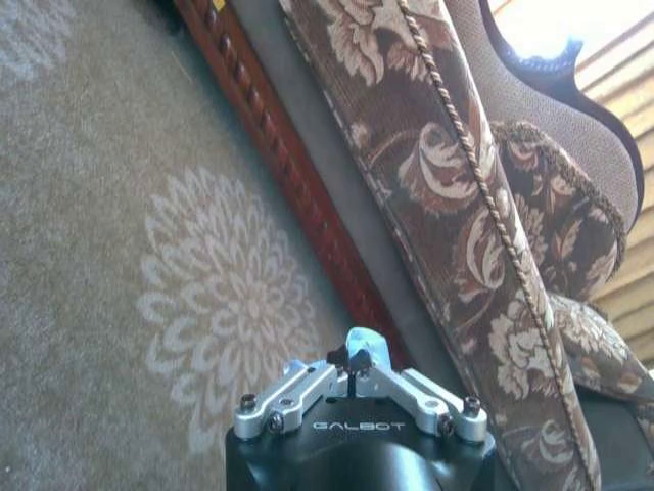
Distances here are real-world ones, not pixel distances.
how far apart the point at [508, 132] and the point at [413, 189]
No need to be exact.
About 800 mm.
Compute the depth of the point at [230, 372] in camera coordinates. No need to be exact.
Close to 529 mm.
Depth comparison between the point at [590, 439] and the point at [508, 132]: which is farther?
I think the point at [508, 132].
Measure the point at [590, 439] to the point at [230, 372], straight line. No need to be exact.
Roughly 921 mm in a straight line.
How far does the point at [448, 441] lie from the point of view of this shot? No need to be exact.
Estimated at 127 mm.
Estimate the true distance between the point at [448, 441] and the point at [546, 450]. No need to be exact.
approx 860 mm
